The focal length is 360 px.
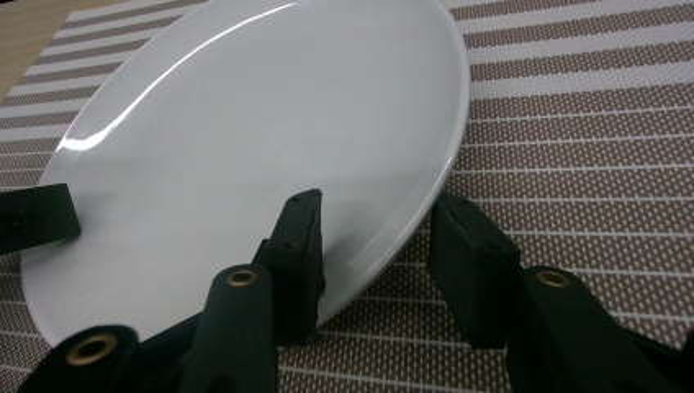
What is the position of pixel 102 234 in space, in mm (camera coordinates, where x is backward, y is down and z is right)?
(-159, 17, -110)

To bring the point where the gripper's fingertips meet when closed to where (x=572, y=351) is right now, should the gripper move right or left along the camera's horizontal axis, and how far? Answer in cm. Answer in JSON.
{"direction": "right", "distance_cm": 2.5}

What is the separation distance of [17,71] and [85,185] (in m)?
0.201

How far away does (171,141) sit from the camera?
0.186 metres

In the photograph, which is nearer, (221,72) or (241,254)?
(241,254)

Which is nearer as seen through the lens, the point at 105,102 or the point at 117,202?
the point at 117,202

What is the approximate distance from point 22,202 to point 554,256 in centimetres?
19.1

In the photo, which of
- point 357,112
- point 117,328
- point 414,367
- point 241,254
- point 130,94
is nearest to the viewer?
point 117,328

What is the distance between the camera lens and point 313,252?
79 mm

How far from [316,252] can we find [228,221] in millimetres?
79

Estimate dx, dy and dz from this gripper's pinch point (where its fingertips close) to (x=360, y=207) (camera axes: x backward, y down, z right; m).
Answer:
(-0.006, -0.005, -0.004)

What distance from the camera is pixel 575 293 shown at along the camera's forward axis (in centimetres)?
6.5

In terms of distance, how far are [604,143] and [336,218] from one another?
0.106 meters

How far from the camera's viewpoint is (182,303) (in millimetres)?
118

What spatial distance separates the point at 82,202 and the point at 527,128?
20.6 centimetres

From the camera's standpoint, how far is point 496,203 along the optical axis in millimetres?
132

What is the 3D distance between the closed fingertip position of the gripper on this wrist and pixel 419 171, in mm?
22

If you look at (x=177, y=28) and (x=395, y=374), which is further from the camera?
(x=177, y=28)

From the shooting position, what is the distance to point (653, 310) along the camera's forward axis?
104 mm

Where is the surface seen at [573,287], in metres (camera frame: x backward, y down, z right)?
(-0.067, 0.017, 0.043)

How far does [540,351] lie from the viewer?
59 millimetres

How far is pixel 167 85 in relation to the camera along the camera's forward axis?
0.663 feet

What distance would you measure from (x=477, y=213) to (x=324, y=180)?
2.74 inches

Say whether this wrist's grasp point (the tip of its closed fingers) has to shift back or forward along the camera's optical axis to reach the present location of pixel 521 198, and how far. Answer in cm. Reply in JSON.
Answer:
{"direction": "forward", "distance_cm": 1.8}

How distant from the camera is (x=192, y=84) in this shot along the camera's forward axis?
0.200m

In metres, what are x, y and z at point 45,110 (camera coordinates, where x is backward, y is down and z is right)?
(-0.245, -0.060, -0.209)

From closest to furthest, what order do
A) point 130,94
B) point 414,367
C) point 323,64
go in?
point 414,367, point 323,64, point 130,94
